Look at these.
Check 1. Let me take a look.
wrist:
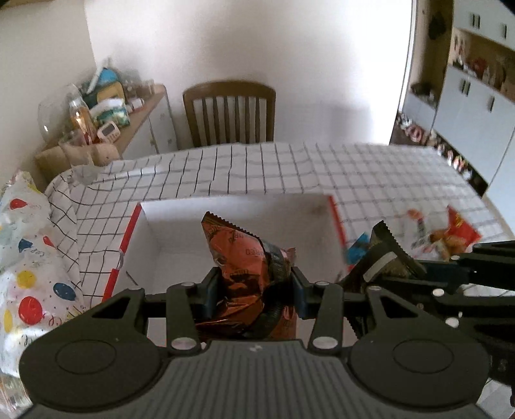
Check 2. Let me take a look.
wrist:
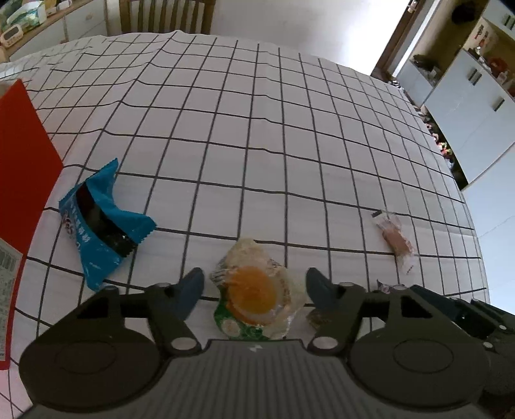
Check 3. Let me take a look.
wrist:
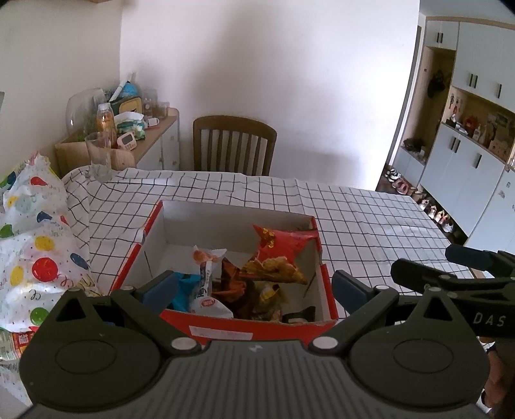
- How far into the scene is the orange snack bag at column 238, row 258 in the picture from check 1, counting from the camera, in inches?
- 5.0in
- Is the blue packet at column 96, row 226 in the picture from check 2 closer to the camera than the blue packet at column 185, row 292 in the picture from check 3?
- yes
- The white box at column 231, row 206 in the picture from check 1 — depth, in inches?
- 13.0in
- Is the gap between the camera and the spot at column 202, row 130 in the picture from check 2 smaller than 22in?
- yes
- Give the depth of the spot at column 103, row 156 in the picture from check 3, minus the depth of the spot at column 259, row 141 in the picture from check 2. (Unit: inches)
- 14.5in
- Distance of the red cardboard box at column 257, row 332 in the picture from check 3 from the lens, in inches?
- 10.5in
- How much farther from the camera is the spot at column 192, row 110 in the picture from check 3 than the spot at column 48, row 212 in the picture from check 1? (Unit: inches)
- 30.3in
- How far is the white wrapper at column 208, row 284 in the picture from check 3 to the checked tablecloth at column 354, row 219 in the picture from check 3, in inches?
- 17.9in
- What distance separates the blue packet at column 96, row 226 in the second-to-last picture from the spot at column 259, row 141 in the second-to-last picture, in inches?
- 6.6in
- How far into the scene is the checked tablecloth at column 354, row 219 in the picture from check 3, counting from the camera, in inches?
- 24.1in
